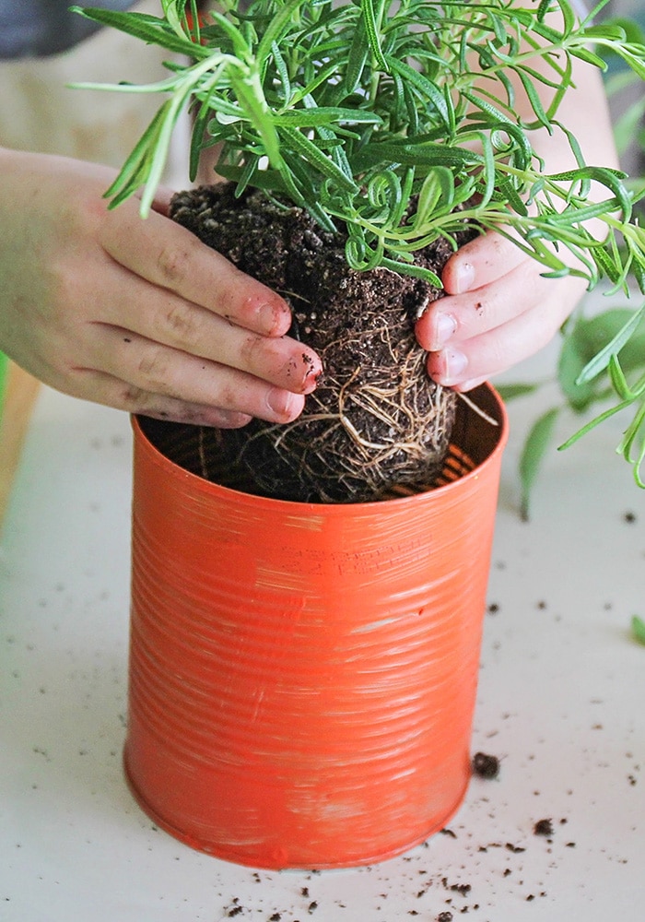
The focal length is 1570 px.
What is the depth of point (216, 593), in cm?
44.7
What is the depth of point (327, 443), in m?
0.446
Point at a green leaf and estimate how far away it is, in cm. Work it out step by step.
Location: (142, 29)
Endpoints: (70, 6), (208, 53)
Span in the image = sqrt((208 - 70)^2 + (53 - 6)^2) = 146 px
True span ≈ 3.3 cm
Depth = focal length * true span / span in the image = 1570 * 3.3 / 146 = 35.5 cm
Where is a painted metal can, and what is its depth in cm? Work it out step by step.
Location: (309, 658)
Endpoints: (213, 854), (486, 385)
Span in the image = sqrt((486 - 213)^2 + (854 - 385)^2) = 543 px
True span ≈ 15.9 cm
Depth = focal length * true span / span in the image = 1570 * 15.9 / 543 = 46.0 cm
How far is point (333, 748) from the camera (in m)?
0.463
